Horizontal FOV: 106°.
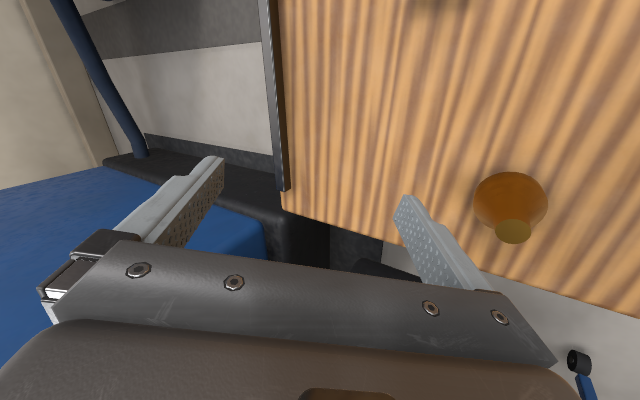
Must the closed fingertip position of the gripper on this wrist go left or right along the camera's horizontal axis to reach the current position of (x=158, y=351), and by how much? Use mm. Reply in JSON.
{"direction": "left", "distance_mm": 25}

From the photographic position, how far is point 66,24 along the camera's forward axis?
1.629 m

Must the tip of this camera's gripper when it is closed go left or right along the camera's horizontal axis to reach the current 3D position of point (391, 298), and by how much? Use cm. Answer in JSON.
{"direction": "right", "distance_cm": 2.2}

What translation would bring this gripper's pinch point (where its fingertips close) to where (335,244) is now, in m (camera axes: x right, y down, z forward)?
(0.117, 0.332, 1.627)

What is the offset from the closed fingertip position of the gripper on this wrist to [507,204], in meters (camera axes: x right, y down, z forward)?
(0.256, 0.012, 0.175)

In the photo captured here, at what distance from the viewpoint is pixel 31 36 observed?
8.079ft

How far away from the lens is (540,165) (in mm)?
352

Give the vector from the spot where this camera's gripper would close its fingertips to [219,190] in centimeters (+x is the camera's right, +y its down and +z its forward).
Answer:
(-5.5, 0.0, -1.3)

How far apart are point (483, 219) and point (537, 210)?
64 mm

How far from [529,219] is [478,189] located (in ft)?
0.284

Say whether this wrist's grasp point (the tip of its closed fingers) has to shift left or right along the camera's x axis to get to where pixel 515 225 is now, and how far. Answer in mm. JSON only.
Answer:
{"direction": "right", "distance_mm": 246}

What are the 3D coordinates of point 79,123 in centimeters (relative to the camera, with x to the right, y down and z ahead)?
(-277.7, -88.3, 280.3)

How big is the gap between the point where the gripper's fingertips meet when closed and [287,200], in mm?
510

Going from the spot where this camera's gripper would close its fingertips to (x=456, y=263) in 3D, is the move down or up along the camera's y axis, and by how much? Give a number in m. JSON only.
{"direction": "down", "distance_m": 0.033}

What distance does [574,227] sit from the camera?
360 millimetres

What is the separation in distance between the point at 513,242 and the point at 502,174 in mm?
116

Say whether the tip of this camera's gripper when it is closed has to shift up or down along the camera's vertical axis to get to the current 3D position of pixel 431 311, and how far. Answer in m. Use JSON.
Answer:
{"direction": "down", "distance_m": 0.035}

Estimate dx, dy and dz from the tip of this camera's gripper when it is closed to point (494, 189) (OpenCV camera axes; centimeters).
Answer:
(25.8, -0.9, 20.2)

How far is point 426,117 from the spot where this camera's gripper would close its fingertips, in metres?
0.337

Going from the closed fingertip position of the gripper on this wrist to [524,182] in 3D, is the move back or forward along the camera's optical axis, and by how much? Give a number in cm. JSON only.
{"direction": "forward", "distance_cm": 18.9}
